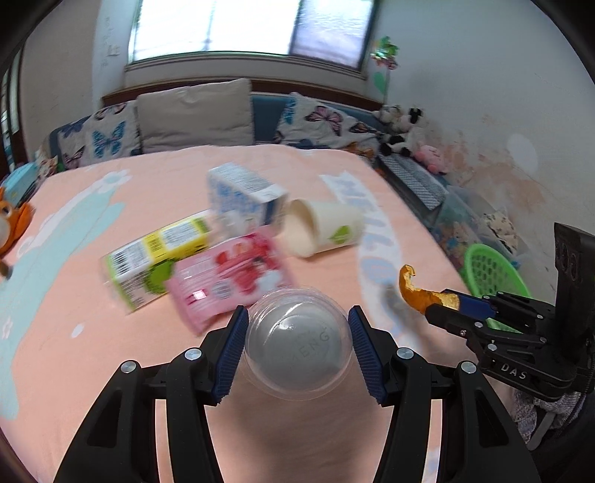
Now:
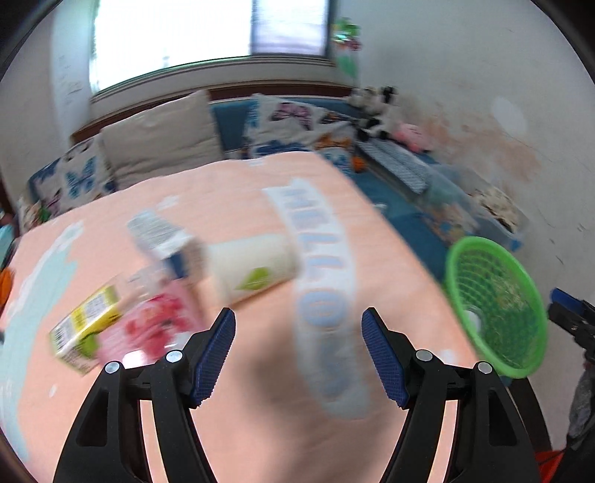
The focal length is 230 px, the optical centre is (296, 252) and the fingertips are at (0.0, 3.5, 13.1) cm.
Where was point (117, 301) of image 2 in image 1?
[208, 232]
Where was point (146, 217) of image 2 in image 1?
[233, 168]
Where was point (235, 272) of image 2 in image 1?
[328, 226]
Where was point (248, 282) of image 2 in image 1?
[335, 235]
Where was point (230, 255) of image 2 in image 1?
[323, 211]
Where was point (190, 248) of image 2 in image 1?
[282, 201]
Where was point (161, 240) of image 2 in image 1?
[257, 189]
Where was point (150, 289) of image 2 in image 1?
[238, 229]
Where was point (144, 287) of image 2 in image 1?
[234, 225]
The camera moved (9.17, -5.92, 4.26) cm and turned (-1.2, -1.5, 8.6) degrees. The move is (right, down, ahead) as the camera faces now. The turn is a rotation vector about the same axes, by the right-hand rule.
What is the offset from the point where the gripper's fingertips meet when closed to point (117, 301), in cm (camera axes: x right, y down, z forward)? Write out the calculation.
Match in image 1: (208, 232)
Lens distortion: too large to triangulate
Depth by eye ≈ 16.7 cm
Right of the camera ≈ -17.2 cm
Down from the camera ≈ 4.7 cm
Offset = (right, down, depth) - fingertips = (-17.2, 4.7, 16.7) - (0.0, 3.5, 13.1) = (-17.2, 1.2, 3.6) cm
Between the fingers? no
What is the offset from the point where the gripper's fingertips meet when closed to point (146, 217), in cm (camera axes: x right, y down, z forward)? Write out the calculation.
Match in image 1: (233, 168)
Lens distortion: too large to triangulate
Depth by eye ≈ 23.6 cm
Right of the camera ≈ -18.5 cm
Down from the camera ≈ -4.4 cm
Offset = (right, down, depth) - fingertips = (-18.5, -4.4, 23.6) - (0.0, 3.5, 13.1) = (-18.5, -7.9, 10.5) cm
Between the fingers? no
